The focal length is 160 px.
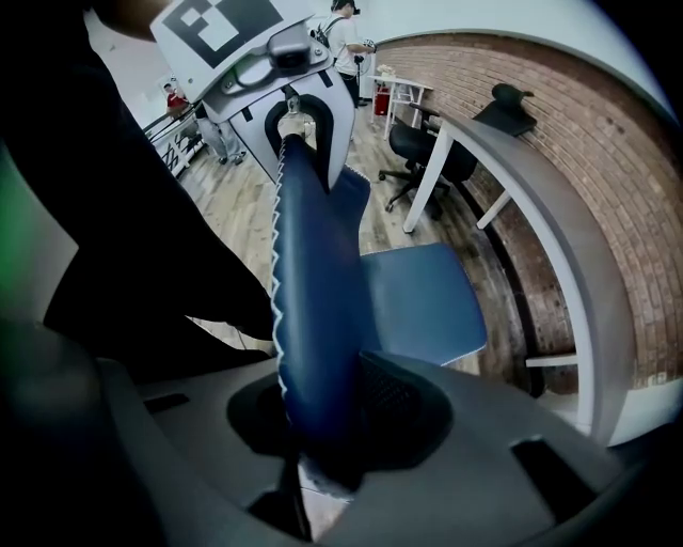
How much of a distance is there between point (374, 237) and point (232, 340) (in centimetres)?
109.7

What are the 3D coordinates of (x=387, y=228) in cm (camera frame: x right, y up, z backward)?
(33.3, 29.0, -108.5)

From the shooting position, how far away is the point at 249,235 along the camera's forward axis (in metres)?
1.091

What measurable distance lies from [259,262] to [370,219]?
0.825 metres

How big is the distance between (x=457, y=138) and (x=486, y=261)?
943 mm

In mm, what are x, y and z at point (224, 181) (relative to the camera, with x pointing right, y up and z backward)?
(-1306, 995, -1445)

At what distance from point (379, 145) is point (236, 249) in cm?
192.8

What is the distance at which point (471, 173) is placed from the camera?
2.497 feet

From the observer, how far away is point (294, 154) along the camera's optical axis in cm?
11.4

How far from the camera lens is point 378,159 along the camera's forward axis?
1.489 m

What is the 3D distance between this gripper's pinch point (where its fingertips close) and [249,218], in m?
1.364

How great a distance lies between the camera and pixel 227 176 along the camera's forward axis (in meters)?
1.479

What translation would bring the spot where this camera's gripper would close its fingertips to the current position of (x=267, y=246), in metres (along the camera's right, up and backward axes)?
(-0.497, 0.212, -0.937)

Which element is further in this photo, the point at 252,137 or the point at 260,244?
the point at 260,244

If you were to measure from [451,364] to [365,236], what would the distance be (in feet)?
3.063

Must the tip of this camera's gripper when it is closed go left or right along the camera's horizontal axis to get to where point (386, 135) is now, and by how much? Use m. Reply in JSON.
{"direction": "right", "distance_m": 0.616}

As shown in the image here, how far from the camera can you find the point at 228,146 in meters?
1.469

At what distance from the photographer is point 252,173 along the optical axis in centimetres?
145.2

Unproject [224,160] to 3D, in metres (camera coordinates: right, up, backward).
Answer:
(-1.543, 1.446, -1.620)

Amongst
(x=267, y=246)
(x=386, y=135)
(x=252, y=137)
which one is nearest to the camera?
(x=252, y=137)

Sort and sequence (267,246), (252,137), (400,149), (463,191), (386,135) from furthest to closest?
(386,135), (463,191), (267,246), (400,149), (252,137)

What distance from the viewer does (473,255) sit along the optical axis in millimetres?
973

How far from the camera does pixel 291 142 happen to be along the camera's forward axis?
0.123m

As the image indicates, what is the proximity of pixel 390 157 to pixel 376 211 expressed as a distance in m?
0.905

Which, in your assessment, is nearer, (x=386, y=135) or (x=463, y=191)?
(x=463, y=191)

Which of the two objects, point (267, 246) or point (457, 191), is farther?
point (457, 191)
